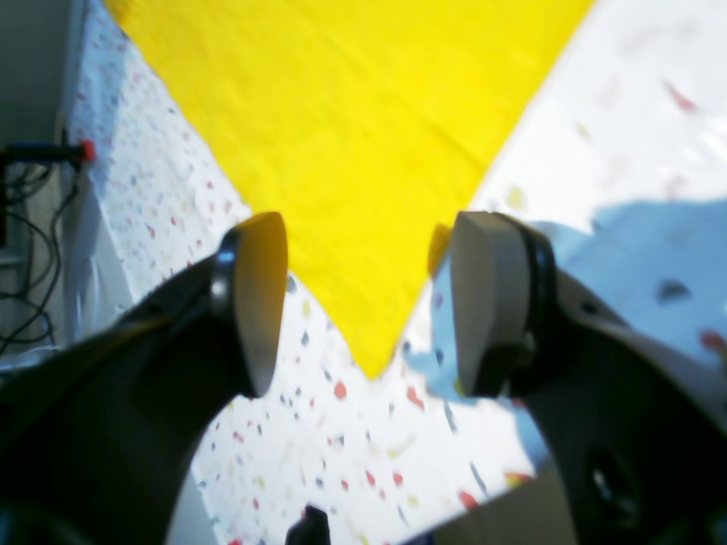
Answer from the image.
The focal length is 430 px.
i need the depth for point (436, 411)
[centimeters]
22.2

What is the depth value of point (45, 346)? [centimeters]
108.8

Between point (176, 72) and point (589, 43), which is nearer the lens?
point (589, 43)

